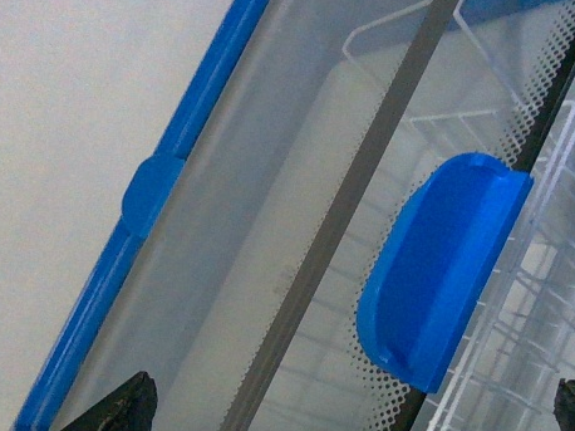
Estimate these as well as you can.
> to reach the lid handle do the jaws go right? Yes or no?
yes
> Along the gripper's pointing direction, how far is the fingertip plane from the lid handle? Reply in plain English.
About 2.9 inches, forward only.
